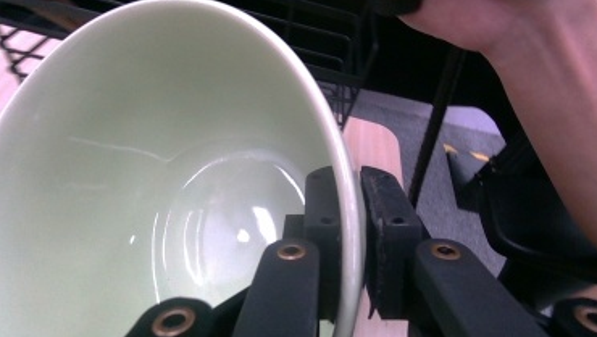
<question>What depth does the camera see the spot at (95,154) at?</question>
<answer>The distance between the lens and the spot at (95,154) is 16.9 centimeters.</answer>
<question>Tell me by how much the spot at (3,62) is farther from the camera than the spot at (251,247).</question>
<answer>The spot at (3,62) is more remote from the camera than the spot at (251,247) by 15.1 centimeters.</answer>
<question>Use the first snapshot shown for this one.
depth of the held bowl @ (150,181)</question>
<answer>From the lens, the held bowl @ (150,181) is about 18.4 centimeters away.</answer>
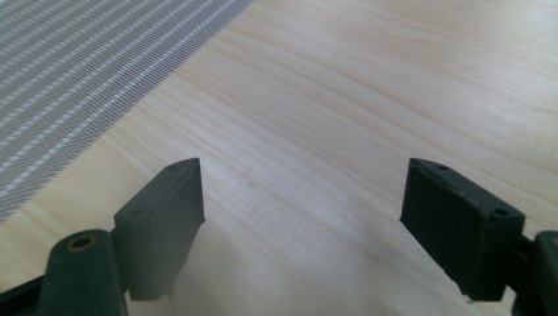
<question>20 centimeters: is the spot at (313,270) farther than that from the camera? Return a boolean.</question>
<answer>false</answer>
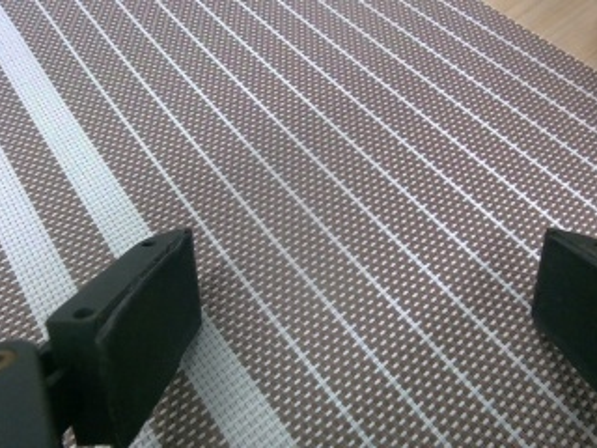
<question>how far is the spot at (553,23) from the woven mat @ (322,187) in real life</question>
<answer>distance from the woven mat @ (322,187) to the spot at (553,23) is roughly 11.8 centimeters</answer>
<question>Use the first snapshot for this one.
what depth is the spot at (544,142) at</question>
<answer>The distance from the camera to the spot at (544,142) is 21.5 centimeters.</answer>
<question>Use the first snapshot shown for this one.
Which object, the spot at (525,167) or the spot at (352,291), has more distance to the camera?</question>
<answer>Seen from the camera, of the spot at (525,167) and the spot at (352,291) the further one is the spot at (525,167).</answer>
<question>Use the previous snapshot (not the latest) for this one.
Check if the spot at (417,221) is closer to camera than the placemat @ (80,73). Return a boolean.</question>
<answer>true</answer>
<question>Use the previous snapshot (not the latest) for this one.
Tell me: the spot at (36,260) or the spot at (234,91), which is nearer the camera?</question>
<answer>Weighing the spot at (36,260) against the spot at (234,91) for camera distance, the nearer is the spot at (36,260).</answer>
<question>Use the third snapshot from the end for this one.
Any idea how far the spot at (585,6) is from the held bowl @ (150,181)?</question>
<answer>The distance of the spot at (585,6) from the held bowl @ (150,181) is about 23.5 centimeters.</answer>
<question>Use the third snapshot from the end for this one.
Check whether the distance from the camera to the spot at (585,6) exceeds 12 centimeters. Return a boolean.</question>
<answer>true</answer>
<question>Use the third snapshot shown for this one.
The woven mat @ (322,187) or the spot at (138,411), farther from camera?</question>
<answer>From the camera's viewpoint, the farther of the woven mat @ (322,187) and the spot at (138,411) is the woven mat @ (322,187).</answer>
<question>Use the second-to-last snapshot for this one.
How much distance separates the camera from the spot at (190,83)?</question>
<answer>The distance from the camera to the spot at (190,83) is 16.2 centimeters.</answer>
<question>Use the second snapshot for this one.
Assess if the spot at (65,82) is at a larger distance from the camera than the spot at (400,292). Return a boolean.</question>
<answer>true</answer>
